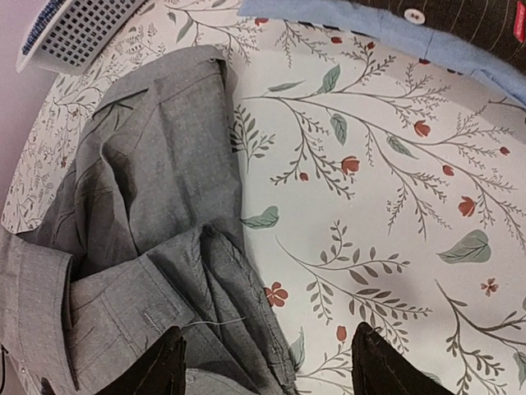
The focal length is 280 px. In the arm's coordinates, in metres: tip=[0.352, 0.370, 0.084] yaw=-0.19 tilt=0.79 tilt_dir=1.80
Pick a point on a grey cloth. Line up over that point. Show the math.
Grey cloth: at (149, 176)
Where the gripper would land: (313, 312)
Error right in the image ≈ -0.105 m
Error up in the image ≈ 0.092 m
Image right, in the arm's axes = (cos(yaw), sin(yaw)) = (cos(-0.19), sin(-0.19)) = (0.982, -0.189)
Image up, in the arm's axes = (-sin(yaw), cos(yaw)) = (0.189, 0.982)
Move = error right * image right + error up * image up = -0.105 * (0.982, -0.189) + 0.092 * (0.189, 0.982) = (-0.086, 0.110) m
New position = tip + move = (0.352, 0.370) + (-0.086, 0.110) = (0.266, 0.480) m
Distance to move = sqrt((-0.086)^2 + 0.110^2) = 0.140 m
Lined up before the move (within 0.02 m)? 0.140 >= 0.02, so no
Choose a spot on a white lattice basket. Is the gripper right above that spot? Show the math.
White lattice basket: at (83, 26)
Where the gripper would land: (313, 312)
Error right in the image ≈ -0.265 m
Error up in the image ≈ 0.330 m
Image right, in the arm's axes = (cos(yaw), sin(yaw)) = (cos(-0.19), sin(-0.19)) = (0.982, -0.189)
Image up, in the arm's axes = (-sin(yaw), cos(yaw)) = (0.189, 0.982)
Move = error right * image right + error up * image up = -0.265 * (0.982, -0.189) + 0.330 * (0.189, 0.982) = (-0.198, 0.374) m
New position = tip + move = (0.352, 0.370) + (-0.198, 0.374) = (0.154, 0.744) m
Distance to move = sqrt((-0.198)^2 + 0.374^2) = 0.423 m
Lined up (within 0.02 m)? 0.423 >= 0.02, so no
